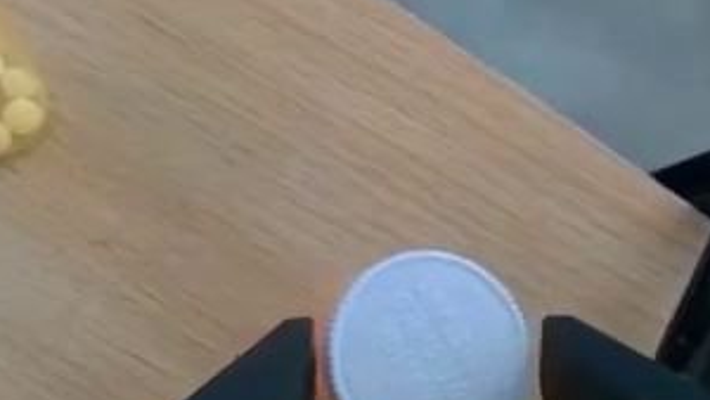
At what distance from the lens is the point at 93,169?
154 mm

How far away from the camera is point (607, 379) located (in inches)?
3.23

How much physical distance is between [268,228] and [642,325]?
8.6cm

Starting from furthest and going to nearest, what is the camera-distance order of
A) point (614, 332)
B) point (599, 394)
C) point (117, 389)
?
point (614, 332) → point (117, 389) → point (599, 394)

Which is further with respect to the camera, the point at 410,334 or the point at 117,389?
the point at 117,389

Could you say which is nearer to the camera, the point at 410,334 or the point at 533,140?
the point at 410,334

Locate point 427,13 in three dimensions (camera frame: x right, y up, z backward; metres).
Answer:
(0.118, 0.303, -1.250)

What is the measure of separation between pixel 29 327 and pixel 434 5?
3.862 ft

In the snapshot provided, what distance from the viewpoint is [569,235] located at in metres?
0.171

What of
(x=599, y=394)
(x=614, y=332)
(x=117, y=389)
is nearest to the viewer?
(x=599, y=394)

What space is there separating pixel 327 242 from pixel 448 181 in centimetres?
3.0

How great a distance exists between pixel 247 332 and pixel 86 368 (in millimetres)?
31

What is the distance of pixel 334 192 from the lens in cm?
16.4

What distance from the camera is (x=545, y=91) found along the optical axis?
4.140 ft

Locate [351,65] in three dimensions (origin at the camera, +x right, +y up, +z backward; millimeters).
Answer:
(-1, 30, -170)

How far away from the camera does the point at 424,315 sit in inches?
3.82

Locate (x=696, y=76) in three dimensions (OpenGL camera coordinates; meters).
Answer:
(0.600, 0.215, -1.332)

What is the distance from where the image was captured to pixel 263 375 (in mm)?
85

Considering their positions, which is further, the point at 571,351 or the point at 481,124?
the point at 481,124

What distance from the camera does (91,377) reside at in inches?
5.77

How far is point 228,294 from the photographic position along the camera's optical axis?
0.155 metres

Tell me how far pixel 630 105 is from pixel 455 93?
3.966ft
